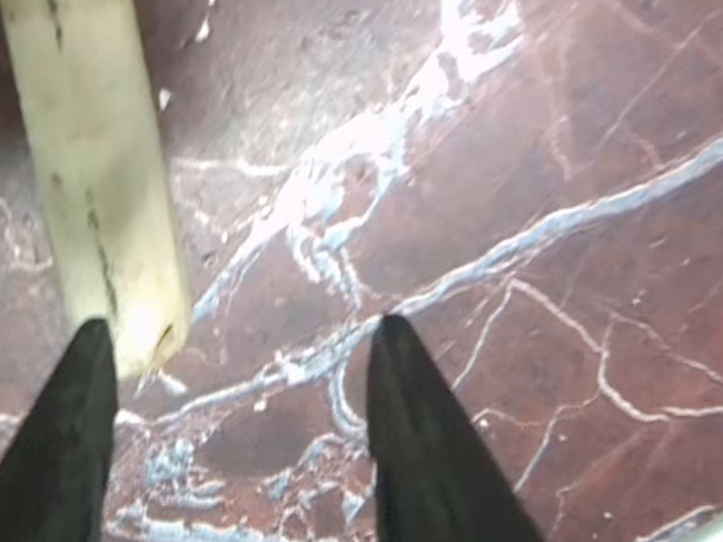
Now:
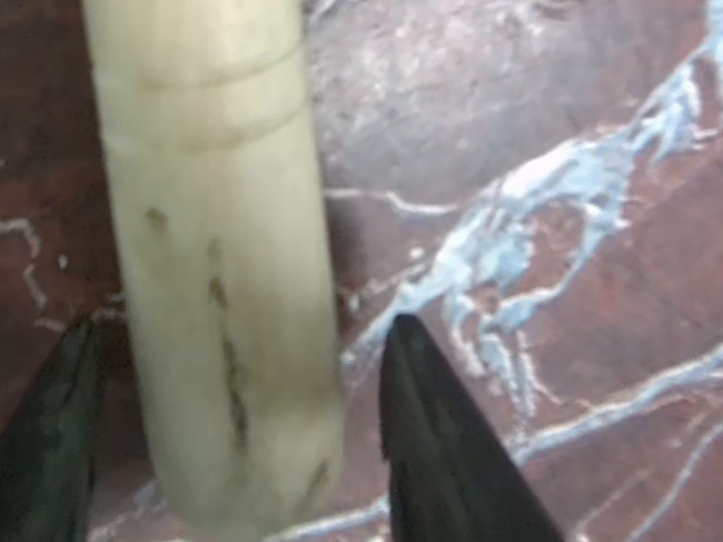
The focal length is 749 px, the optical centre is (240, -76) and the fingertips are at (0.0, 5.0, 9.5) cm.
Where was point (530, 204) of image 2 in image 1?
[337, 161]
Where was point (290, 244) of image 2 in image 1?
[137, 188]
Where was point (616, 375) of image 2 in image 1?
[417, 275]
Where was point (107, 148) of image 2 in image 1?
[30, 144]
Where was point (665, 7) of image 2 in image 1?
[411, 22]
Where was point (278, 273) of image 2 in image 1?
[130, 206]
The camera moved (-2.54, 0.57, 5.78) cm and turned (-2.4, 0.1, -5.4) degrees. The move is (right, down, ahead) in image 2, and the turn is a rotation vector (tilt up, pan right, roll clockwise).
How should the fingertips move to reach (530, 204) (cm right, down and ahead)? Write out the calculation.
In image 1: (337, 161)
Lens distortion: small
With the camera's turn undone = (337, 161) rotated by (2.4, -0.1, 5.4) degrees = (313, 135)
Disparity in x = 313 - 530 = -217 px
Pixels from centre = 313 - 240 = 73 px
Depth = (focal length * move right - pixels from centre * move ahead) / disparity = (749 * (-2.54) - 73 * 5.78) / (-217) = (-1902.46 - 421.94) / (-217) = -2324.4 / (-217) = 10.7 cm
Right of the camera ~ 4.1 cm
Down from the camera ~ 3.7 cm
From the fingertips = (right, down, depth) - fingertips = (4.1, 3.7, 10.7) - (0.0, 5.0, 9.5) = (4.1, -1.3, 1.2) cm
Would the fingertips close on that exact spot? no
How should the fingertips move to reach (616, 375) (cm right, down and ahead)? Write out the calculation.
In image 1: (417, 275)
Lens distortion: small
With the camera's turn undone = (417, 275) rotated by (2.4, -0.1, 5.4) degrees = (381, 252)
Disparity in x = 381 - 616 = -235 px
Pixels from centre = 381 - 240 = 141 px
Depth = (focal length * move right - pixels from centre * move ahead) / disparity = (749 * (-2.54) - 141 * 5.78) / (-235) = (-1902.46 - 814.98) / (-235) = -2717.44 / (-235) = 11.6 cm
Right of the camera ~ 5.8 cm
Down from the camera ~ 6.5 cm
From the fingertips = (right, down, depth) - fingertips = (5.8, 6.5, 11.6) - (0.0, 5.0, 9.5) = (5.8, 1.5, 2.1) cm
Would the fingertips close on that exact spot? no
